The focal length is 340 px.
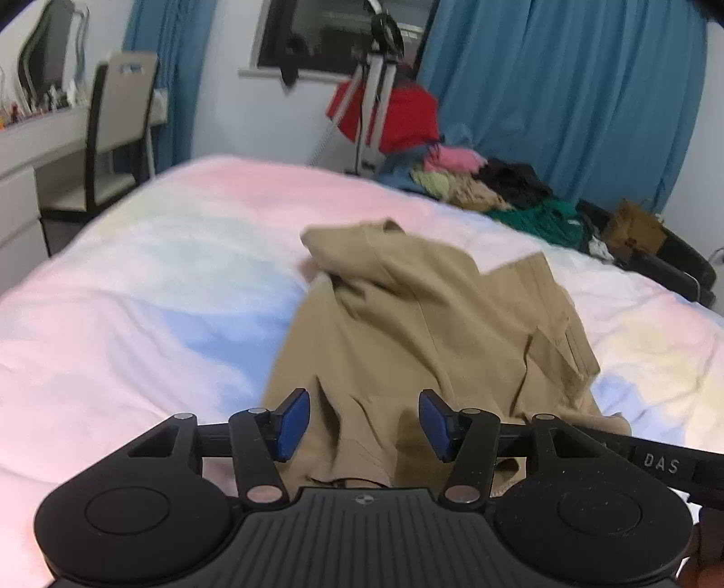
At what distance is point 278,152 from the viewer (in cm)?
146.8

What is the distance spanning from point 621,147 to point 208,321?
1955 millimetres

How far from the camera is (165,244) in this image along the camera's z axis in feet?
0.929

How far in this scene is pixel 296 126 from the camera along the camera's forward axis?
139.6 cm

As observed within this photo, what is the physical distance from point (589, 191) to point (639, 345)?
1.465 m

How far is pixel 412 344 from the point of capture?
20.6 centimetres

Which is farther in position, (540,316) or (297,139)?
(297,139)

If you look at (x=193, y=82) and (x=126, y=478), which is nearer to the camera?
(x=126, y=478)

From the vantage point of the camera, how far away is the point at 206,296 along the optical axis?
24.7cm

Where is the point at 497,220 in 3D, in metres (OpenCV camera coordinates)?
(0.468, -0.332, 1.083)

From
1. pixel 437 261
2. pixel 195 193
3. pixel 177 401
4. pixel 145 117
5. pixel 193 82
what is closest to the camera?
pixel 177 401

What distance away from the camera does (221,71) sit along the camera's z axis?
1235 millimetres

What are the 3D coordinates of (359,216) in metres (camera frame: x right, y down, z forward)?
(-0.006, -0.127, 0.420)

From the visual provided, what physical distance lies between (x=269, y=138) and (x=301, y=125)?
17.3cm

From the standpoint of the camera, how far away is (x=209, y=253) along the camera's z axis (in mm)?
289

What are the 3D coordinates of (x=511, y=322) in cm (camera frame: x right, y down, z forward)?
(11.6, 0.5, 24.9)

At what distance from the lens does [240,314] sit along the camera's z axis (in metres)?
0.242

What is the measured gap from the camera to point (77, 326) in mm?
184

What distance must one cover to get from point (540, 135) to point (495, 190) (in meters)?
0.538

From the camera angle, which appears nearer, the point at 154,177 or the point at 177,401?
the point at 177,401

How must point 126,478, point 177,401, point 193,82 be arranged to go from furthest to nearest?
point 193,82
point 177,401
point 126,478

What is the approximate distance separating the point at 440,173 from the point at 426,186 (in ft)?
0.258

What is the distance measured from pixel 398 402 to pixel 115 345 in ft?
0.628
